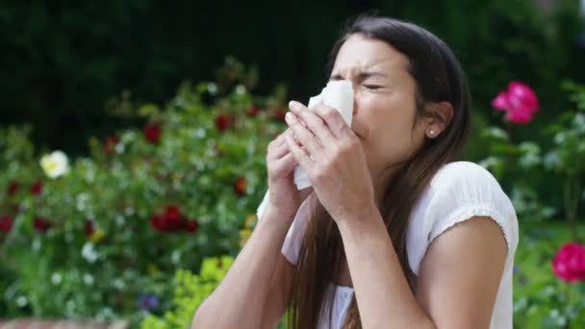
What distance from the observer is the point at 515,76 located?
34.9ft

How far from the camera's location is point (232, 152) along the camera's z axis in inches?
153

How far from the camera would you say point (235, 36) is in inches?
430

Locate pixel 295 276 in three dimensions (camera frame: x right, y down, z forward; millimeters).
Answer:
(7, 220, 1711)

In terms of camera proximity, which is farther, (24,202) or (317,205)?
(24,202)

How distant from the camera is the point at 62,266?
4105 mm

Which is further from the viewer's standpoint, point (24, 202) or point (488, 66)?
point (488, 66)

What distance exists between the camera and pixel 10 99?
341 inches

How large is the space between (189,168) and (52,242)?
0.77 m

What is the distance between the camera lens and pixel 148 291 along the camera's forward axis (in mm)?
3619

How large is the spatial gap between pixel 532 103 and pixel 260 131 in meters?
1.35

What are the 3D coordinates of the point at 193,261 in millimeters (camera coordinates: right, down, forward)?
(-417, 409, 3691)

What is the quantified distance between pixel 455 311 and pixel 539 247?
6.75 ft

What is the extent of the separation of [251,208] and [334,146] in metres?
2.27

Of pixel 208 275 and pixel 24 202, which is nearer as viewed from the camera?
pixel 208 275

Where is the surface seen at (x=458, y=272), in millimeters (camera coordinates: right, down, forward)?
(258, 168, 1357)

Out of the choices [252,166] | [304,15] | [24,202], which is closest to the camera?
[252,166]

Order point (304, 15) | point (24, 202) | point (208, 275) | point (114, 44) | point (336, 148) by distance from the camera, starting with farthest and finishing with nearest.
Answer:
1. point (304, 15)
2. point (114, 44)
3. point (24, 202)
4. point (208, 275)
5. point (336, 148)

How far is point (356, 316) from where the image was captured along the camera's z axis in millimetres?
1549

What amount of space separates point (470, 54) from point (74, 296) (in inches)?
300

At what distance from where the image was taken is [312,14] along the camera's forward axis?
36.5ft

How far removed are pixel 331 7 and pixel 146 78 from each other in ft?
10.5

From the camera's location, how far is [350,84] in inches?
59.1
